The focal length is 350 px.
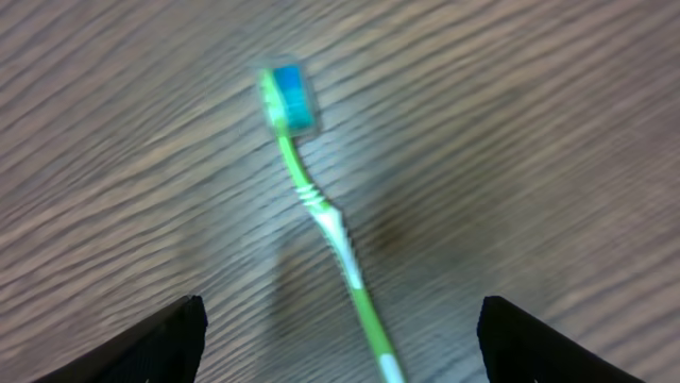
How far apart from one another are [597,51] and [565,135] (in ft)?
0.136

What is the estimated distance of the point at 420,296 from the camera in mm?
161

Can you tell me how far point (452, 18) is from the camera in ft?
0.528

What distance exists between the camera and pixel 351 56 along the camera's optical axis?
164mm

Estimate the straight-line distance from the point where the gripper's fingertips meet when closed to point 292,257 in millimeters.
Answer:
73

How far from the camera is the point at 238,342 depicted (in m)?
0.165

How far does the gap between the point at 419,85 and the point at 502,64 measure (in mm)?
39

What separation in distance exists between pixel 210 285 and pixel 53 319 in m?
0.083

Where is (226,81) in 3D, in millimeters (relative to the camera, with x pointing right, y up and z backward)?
(-53, 53, -167)

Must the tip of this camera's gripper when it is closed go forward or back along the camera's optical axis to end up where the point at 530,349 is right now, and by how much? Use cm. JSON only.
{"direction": "back", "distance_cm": 2.7}

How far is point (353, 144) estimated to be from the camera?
0.163m

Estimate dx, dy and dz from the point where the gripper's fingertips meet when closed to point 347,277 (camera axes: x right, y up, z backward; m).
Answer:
(0.005, -0.006, -0.067)

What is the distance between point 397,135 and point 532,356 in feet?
0.366

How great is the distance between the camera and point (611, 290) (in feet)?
0.513

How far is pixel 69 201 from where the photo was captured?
171 millimetres

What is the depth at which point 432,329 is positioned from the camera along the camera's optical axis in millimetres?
160

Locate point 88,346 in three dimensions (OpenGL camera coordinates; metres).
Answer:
(-0.123, -0.078, -0.170)

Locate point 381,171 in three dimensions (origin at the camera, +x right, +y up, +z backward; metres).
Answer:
(0.021, 0.009, -0.162)

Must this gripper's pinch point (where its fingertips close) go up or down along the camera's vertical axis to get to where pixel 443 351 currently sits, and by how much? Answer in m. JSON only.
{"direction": "down", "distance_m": 0.041}

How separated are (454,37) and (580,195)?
3.68 inches

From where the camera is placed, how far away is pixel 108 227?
17.0 cm

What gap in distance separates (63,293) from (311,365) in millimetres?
129
